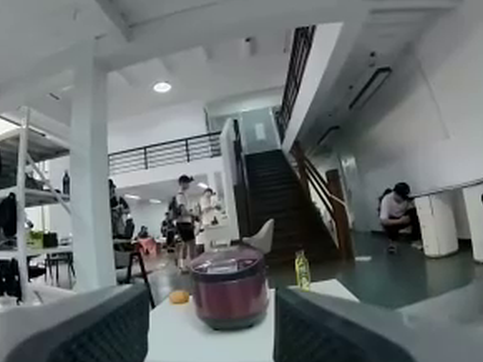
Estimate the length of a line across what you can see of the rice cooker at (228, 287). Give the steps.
Physical size ≈ 21.8 cm
Edge pixels: (193, 292), (266, 283)
Size in pixels = sqrt((266 - 193)^2 + (292 - 283)^2) = 74 px
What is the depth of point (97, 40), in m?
2.078
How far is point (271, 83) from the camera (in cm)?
713.5
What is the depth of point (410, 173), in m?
3.103
